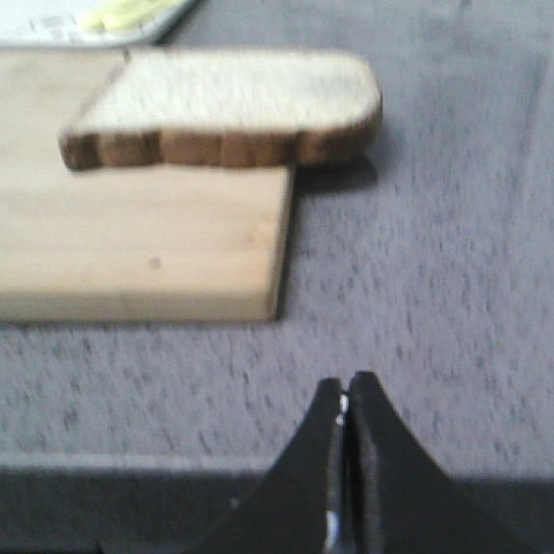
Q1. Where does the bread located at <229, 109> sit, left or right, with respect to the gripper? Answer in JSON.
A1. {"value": "left"}

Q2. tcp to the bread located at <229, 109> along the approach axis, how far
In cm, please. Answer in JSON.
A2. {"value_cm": 17.2}

